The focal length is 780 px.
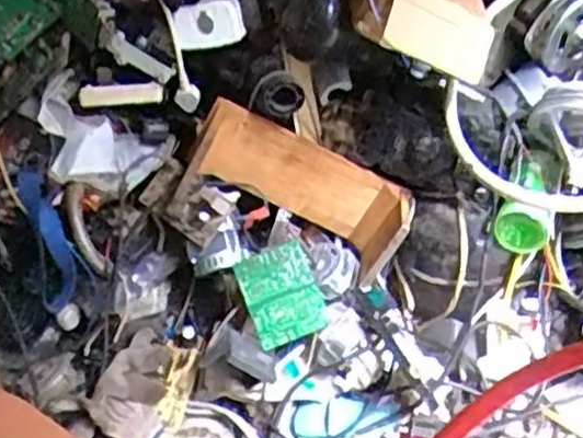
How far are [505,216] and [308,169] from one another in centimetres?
26.6

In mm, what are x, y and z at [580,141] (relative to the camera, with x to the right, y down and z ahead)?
(371, -99, 1002)

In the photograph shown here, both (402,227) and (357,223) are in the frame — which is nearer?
(402,227)

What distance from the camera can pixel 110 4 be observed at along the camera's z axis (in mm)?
986

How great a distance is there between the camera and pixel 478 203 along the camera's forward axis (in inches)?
39.76

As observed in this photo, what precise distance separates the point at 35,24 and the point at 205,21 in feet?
0.75

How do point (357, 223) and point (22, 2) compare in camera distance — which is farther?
point (357, 223)

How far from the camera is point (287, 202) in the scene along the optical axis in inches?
43.77

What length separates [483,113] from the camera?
3.352 ft

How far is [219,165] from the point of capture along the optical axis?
1.06m

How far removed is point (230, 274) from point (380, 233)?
0.21m

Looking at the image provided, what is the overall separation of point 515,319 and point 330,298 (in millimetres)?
252

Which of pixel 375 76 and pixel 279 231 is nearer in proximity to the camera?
pixel 375 76

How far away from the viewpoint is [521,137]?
1.00 metres

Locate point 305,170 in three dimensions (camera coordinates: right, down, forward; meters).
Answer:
(0.019, -0.066, 1.063)

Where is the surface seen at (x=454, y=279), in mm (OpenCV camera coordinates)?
(219, 82, 1050)

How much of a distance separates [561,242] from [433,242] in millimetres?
180

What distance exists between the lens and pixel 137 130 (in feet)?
3.62

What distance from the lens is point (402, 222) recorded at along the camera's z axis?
103.3cm

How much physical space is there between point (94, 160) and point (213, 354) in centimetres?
31.2

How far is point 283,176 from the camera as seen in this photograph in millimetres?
1079
